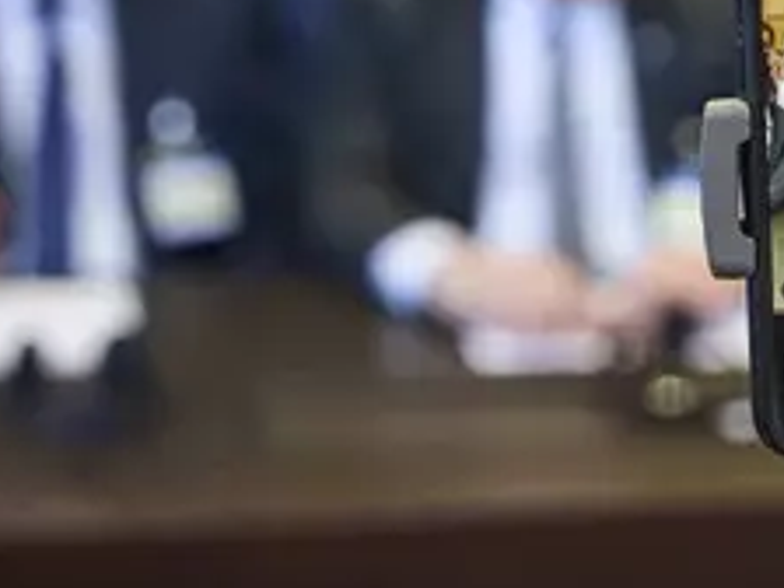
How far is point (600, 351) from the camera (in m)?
2.209
